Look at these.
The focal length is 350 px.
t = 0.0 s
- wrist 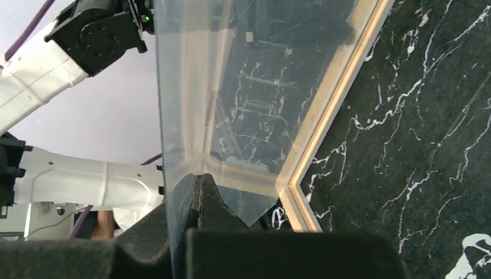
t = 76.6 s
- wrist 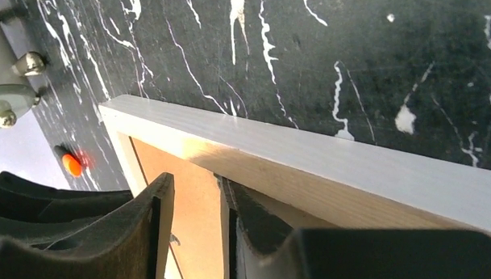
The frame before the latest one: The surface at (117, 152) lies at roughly 83.1 centimeters from the camera.
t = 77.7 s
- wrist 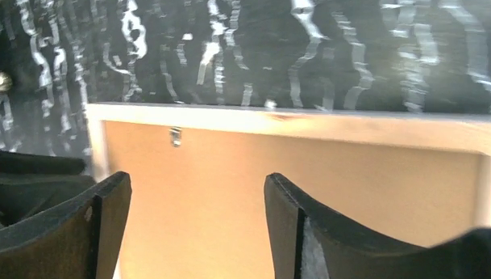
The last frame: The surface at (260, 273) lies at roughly 27.6 centimeters from the camera.
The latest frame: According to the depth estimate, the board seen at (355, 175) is 22.1 centimeters from the camera.
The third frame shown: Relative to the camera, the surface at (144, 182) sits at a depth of 32.8 centimeters.
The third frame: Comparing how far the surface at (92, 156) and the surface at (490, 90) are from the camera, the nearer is the surface at (490, 90).
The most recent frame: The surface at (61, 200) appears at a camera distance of 29.1 centimeters.
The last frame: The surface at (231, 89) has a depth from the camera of 26.8 centimeters.
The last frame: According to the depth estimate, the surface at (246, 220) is 27.3 centimeters from the camera.
